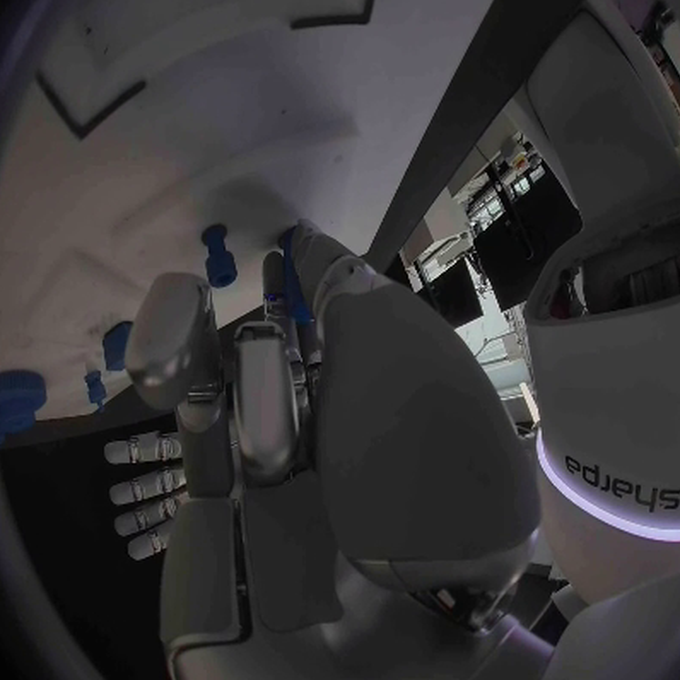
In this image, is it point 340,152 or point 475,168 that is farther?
point 475,168

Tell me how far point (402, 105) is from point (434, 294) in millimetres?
1638

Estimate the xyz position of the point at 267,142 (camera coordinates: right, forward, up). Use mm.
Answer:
(-29, 73, 59)

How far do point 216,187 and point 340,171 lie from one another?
0.062 m

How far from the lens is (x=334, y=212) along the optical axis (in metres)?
0.139

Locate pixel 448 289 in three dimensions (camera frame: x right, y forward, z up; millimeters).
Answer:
(759, 1484, 281)

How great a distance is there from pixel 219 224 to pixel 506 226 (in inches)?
44.94

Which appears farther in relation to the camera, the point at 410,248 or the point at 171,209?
the point at 410,248

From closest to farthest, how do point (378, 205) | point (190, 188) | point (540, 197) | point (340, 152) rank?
point (190, 188) < point (340, 152) < point (378, 205) < point (540, 197)

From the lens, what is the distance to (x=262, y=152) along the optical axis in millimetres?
74

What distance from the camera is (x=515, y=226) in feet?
2.416

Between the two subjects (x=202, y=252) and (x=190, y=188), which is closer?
(x=190, y=188)

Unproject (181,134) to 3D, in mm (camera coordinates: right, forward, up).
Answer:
(-52, 52, 51)

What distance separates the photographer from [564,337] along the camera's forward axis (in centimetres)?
11.5

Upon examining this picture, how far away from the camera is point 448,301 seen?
59.14 inches

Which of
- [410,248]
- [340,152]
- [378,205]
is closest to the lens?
[340,152]

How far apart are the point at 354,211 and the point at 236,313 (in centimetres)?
13.3

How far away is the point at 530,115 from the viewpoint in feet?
0.511

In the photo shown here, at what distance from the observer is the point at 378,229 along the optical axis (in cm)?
21.5

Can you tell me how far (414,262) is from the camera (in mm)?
1466

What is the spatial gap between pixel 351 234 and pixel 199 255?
4.85 inches

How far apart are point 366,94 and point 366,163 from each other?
0.041 m

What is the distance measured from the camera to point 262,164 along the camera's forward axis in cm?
7.7
